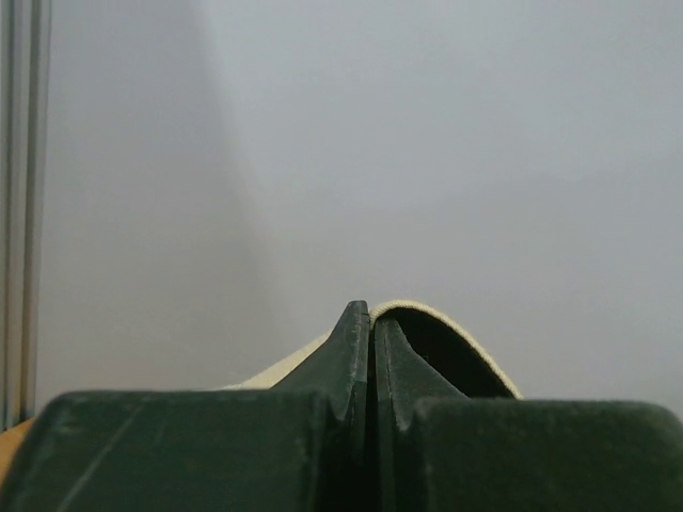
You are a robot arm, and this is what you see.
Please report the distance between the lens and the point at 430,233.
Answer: 389 mm
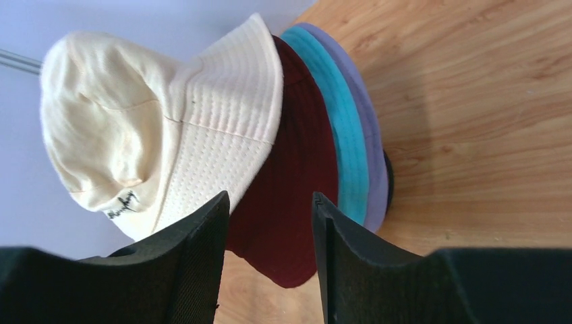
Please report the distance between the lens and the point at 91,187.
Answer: 247 mm
